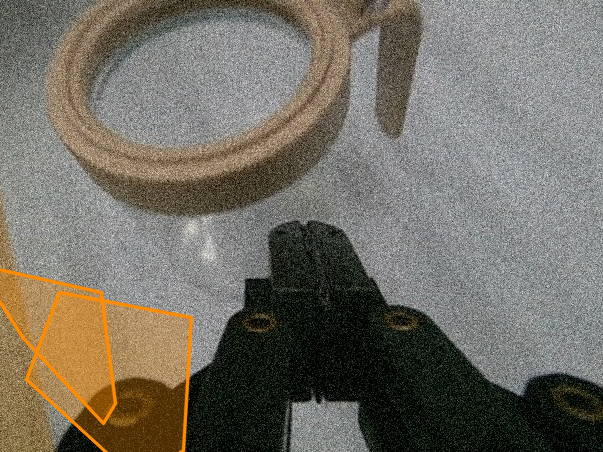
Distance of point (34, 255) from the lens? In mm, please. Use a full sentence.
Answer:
In camera coordinates, point (34, 255) has a depth of 177 millimeters.
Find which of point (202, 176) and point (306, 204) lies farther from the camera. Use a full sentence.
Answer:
Of the two, point (202, 176) and point (306, 204), the farther is point (306, 204).
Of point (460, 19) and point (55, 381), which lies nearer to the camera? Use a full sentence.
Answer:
Point (460, 19) and point (55, 381) differ in depth, and the closer of them is point (55, 381).
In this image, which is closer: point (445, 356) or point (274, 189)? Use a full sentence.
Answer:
Out of point (445, 356) and point (274, 189), closest to the camera is point (445, 356).
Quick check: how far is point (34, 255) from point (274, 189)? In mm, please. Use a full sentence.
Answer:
A string stretched from point (34, 255) to point (274, 189) would measure 143 millimeters.
